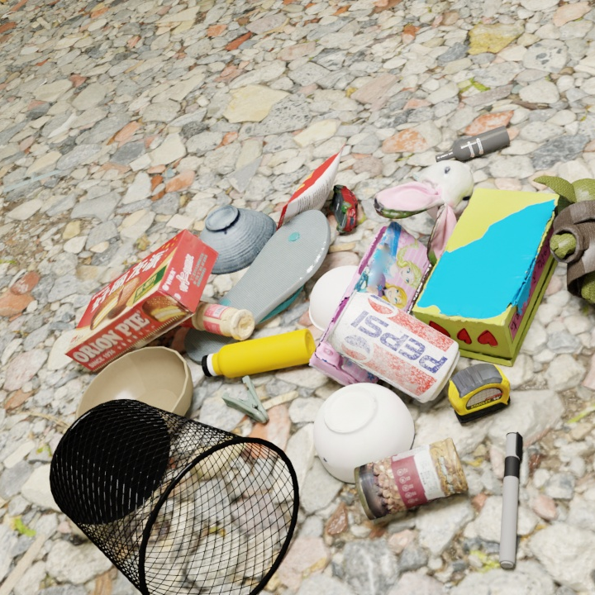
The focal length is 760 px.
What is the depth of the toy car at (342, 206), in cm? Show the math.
Edge pixels: (344, 185), (342, 234)
Actual span ~ 7.3 cm
Span in pixels = sqrt((344 - 342)**2 + (234 - 185)**2) = 49 px
Depth = focal length * actual span / span in pixels = 760 * 7.3 / 49 = 113.2 cm
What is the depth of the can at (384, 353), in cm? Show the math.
Edge pixels: (340, 314), (449, 377)
Actual span ~ 14.1 cm
Span in pixels = sqrt((449 - 340)**2 + (377 - 314)**2) = 126 px
Depth = focal length * actual span / span in pixels = 760 * 14.1 / 126 = 85.0 cm
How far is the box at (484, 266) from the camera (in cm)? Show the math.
Edge pixels: (537, 192), (464, 356)
Actual span ~ 22.0 cm
Span in pixels = sqrt((537 - 464)**2 + (356 - 192)**2) = 180 px
Depth = focal length * actual span / span in pixels = 760 * 22.0 / 180 = 92.9 cm
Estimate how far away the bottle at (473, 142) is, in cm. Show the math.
Edge pixels: (436, 158), (509, 137)
Actual span ~ 11.5 cm
Span in pixels = sqrt((509 - 436)**2 + (158 - 137)**2) = 76 px
Depth = focal length * actual span / span in pixels = 760 * 11.5 / 76 = 115.0 cm
